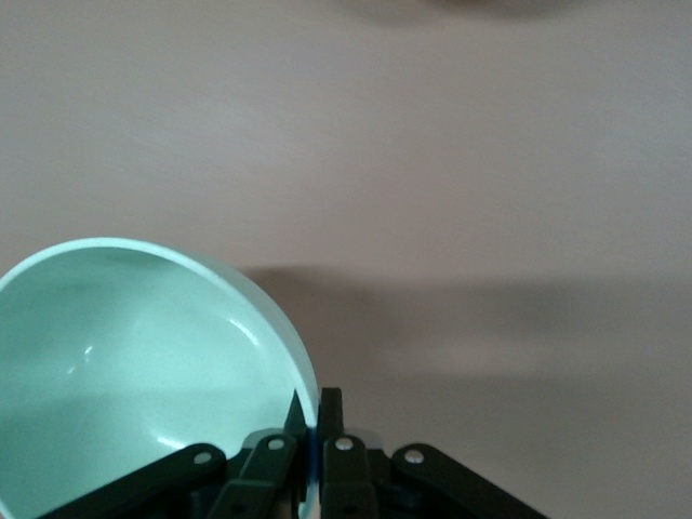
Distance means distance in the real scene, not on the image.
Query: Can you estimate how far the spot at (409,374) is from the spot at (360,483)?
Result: approx. 14.5cm
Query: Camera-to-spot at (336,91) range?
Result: approx. 22.1cm
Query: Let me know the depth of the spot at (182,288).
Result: approx. 16.6cm
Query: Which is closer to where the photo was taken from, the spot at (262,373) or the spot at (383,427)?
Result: the spot at (262,373)
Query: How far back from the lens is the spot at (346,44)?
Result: approx. 21.9cm
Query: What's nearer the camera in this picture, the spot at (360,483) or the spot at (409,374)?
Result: the spot at (360,483)
